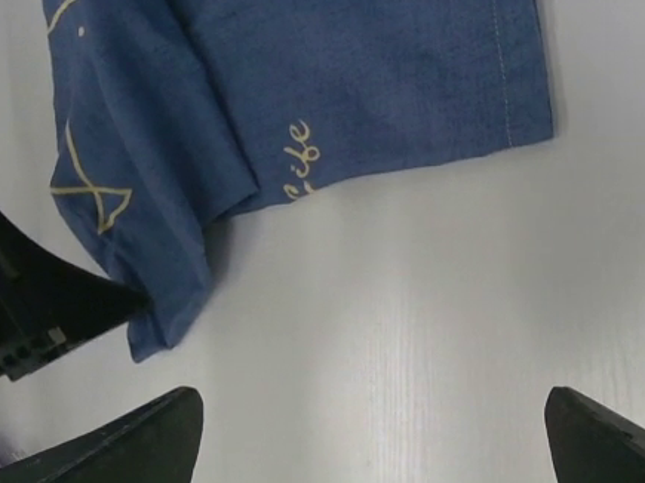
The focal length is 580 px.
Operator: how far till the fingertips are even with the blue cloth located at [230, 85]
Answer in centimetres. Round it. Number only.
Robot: 25
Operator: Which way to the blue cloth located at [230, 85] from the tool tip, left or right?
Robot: left
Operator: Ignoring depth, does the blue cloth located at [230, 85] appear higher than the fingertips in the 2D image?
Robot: yes
